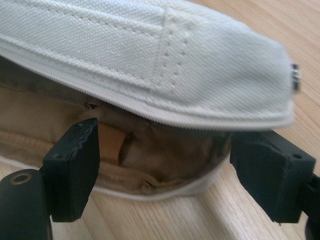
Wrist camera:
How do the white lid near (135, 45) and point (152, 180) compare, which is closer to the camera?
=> The white lid near (135, 45).
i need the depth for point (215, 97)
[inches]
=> 3 in.
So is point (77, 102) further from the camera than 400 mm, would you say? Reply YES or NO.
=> NO.
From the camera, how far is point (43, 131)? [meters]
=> 0.15 m.
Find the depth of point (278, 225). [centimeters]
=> 12 cm.
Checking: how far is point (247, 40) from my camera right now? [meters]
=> 0.07 m.
